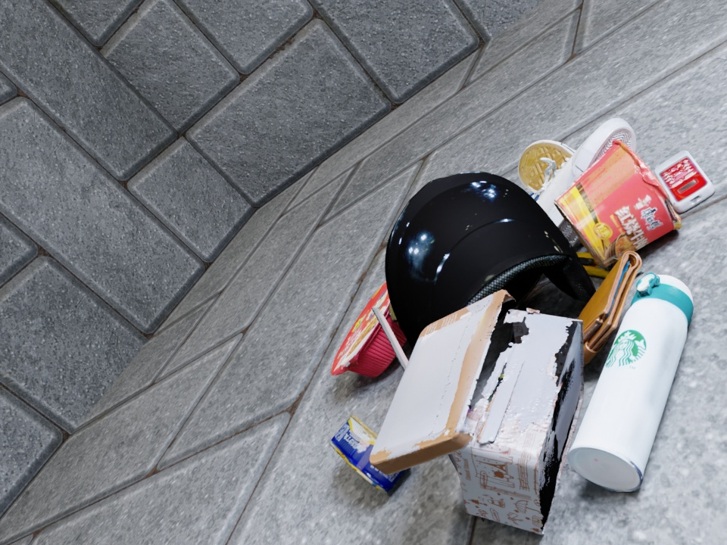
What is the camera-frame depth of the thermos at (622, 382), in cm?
66.7
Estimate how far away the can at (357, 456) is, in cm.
88.6
